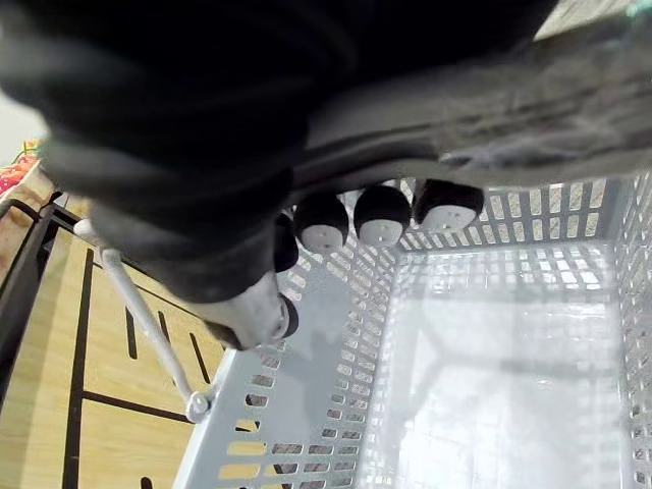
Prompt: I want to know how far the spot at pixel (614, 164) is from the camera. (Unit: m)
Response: 0.065 metres

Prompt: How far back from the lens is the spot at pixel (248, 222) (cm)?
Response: 6.2 centimetres

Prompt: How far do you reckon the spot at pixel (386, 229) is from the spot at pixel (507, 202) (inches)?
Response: 9.2 inches

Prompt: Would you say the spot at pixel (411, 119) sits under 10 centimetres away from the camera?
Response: yes

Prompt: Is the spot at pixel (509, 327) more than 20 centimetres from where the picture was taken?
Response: yes

